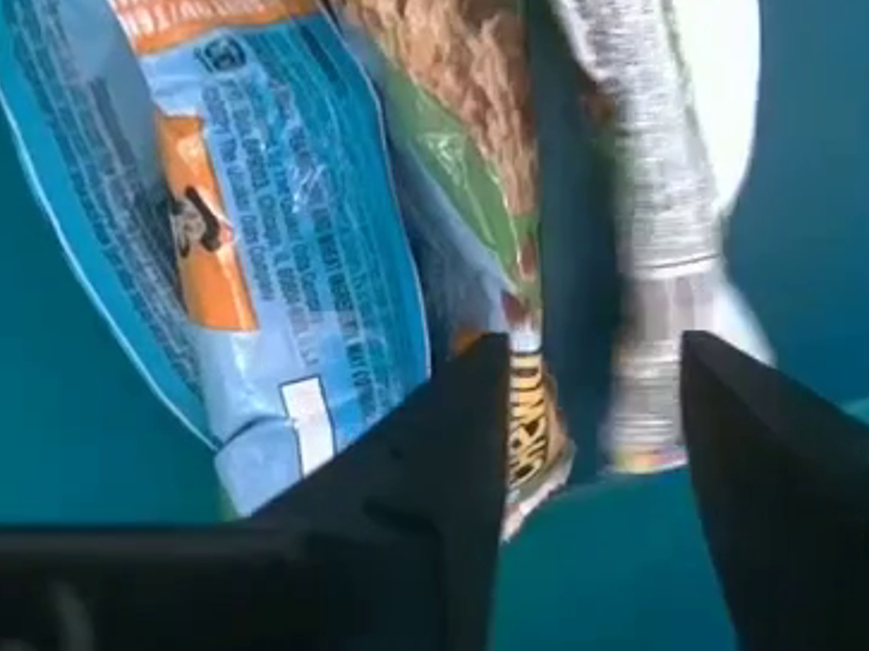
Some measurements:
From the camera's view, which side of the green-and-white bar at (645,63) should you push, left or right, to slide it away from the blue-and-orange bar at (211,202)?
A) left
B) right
A
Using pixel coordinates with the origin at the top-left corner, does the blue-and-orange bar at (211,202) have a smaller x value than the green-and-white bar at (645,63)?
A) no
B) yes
B
